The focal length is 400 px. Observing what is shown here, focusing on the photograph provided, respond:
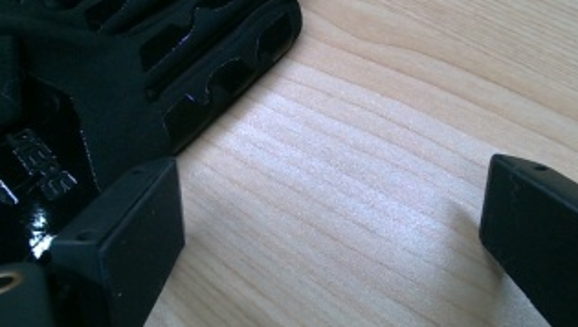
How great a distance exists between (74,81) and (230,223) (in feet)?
0.200

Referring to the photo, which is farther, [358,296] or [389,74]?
[389,74]

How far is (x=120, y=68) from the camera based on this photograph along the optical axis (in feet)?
0.385

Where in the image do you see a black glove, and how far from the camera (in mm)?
(94, 50), 120 mm

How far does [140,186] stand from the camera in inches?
2.97

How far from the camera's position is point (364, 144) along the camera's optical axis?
4.77 inches

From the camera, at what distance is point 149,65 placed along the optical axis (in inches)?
4.67

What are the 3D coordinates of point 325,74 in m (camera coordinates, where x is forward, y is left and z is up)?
(0.130, -0.012, 0.029)

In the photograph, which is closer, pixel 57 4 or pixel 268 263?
pixel 268 263

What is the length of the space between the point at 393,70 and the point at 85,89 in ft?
0.313

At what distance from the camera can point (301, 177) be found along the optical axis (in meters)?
0.116

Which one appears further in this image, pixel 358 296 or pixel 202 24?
pixel 202 24

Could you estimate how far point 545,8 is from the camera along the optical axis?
143 mm

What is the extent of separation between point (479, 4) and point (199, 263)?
0.133 metres

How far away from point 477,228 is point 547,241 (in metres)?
0.040

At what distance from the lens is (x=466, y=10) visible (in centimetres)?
14.3

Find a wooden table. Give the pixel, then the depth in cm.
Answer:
[461,68], 13.2 cm

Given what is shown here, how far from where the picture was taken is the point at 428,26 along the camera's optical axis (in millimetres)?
140

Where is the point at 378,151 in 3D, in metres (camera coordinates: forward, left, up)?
(0.120, -0.027, 0.004)
